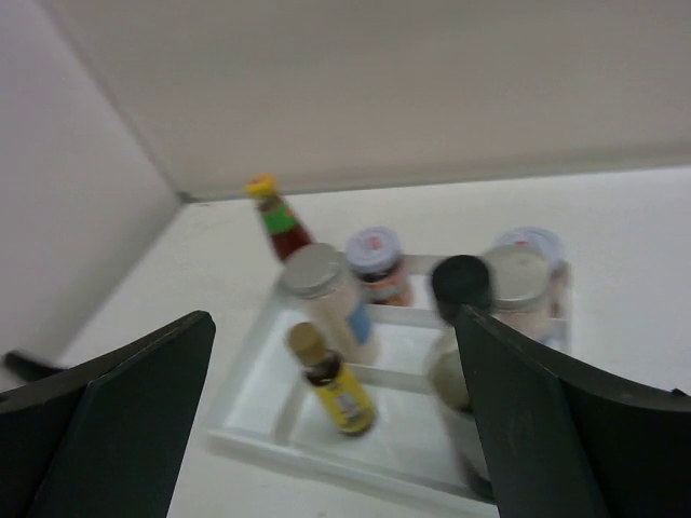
Along the optical axis, the surface at (149, 110) is offset behind the surface at (566, 370) by 711 millimetres.
Measured point to point, the surface at (622, 177) and the surface at (44, 312) are 921 millimetres apart.
The surface at (451, 467) is at a depth of 378 millimetres.
In this image, the depth of the surface at (622, 177) is roughly 555 millimetres.
